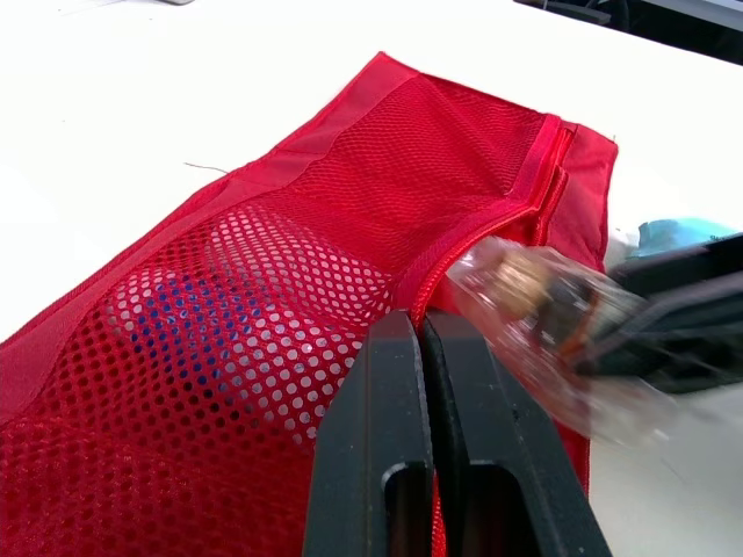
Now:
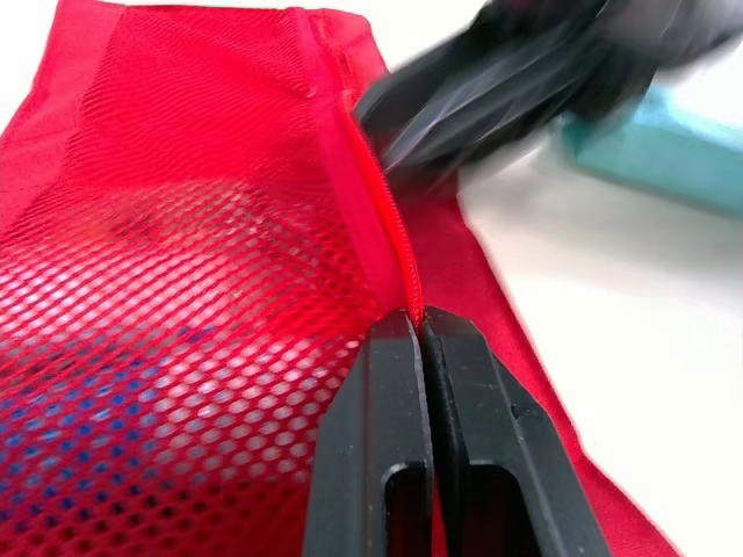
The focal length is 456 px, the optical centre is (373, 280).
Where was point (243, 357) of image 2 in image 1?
hidden
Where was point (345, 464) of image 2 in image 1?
on the gripper
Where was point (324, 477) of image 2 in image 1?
on the gripper
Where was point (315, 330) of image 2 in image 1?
hidden
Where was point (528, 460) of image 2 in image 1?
on the gripper
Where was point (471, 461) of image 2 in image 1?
on the gripper
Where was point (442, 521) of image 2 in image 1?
on the gripper
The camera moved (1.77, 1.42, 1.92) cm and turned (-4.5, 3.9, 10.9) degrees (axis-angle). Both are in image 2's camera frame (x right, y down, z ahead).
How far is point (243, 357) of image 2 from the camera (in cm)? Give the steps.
Same point in image 1: hidden, so can't triangulate
Depth by eye ≈ 10.2 cm
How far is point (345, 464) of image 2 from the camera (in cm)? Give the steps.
Same point in image 1: it moves with the camera, so can't triangulate
Depth by eye ≈ 5.8 cm
